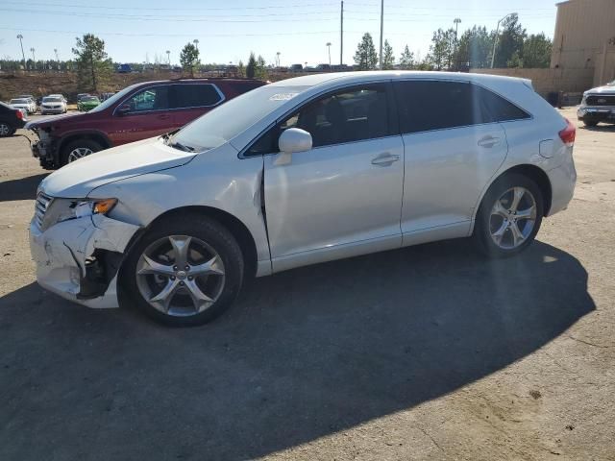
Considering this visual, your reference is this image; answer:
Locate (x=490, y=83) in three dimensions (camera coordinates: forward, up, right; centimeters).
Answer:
(461, 135, 167)

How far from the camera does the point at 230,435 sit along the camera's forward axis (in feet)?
8.30

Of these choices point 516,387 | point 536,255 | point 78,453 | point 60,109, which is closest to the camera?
point 78,453

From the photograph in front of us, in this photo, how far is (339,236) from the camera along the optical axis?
3.94m

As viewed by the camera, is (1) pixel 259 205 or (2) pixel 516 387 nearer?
(2) pixel 516 387

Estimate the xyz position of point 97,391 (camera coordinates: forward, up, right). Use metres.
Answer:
(2.89, -0.92, -1.20)

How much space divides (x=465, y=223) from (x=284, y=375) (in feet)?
7.50

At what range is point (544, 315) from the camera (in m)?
3.70

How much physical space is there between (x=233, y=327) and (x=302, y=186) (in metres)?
1.13

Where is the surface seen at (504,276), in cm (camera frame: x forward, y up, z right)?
(441, -40, 173)

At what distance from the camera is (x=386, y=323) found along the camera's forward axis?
11.9 feet

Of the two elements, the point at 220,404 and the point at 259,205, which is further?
the point at 259,205

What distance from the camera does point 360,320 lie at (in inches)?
145

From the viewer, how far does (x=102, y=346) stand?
337 centimetres

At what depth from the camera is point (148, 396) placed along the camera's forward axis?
2846mm

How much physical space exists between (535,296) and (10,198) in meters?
7.59

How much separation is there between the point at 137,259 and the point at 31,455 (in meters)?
1.32

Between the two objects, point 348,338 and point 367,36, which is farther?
point 367,36

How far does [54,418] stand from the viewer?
2666mm

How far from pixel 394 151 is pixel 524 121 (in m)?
1.46

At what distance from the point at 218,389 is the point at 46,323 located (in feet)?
5.28

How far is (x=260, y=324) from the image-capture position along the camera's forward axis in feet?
12.0

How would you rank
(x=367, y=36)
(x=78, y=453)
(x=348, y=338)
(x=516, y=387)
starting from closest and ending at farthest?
(x=78, y=453), (x=516, y=387), (x=348, y=338), (x=367, y=36)
